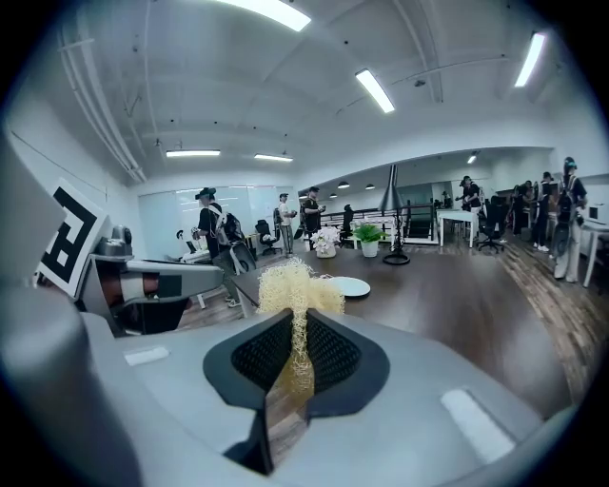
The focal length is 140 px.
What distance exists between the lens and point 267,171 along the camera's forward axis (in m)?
4.80

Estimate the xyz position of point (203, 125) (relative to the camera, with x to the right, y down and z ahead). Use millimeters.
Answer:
(-2295, -2623, 2393)

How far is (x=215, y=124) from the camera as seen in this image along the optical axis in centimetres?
252.5

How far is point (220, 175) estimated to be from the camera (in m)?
3.87

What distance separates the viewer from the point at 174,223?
3153 mm

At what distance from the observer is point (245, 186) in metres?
4.36

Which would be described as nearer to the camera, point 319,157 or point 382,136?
point 382,136

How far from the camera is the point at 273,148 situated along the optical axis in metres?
4.16

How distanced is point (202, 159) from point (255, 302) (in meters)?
4.90

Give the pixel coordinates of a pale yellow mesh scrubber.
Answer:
(293,290)

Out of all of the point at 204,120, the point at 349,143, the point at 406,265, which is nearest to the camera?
the point at 406,265

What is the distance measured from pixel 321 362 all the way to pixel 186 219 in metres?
4.67

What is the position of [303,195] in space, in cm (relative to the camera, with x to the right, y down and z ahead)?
(-0.2, -175.4, 565.3)

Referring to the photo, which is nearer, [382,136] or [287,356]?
[287,356]

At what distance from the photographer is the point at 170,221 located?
3.09m

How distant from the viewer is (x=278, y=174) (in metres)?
5.08

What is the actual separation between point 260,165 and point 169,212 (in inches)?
126.76

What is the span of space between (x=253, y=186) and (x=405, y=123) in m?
4.66
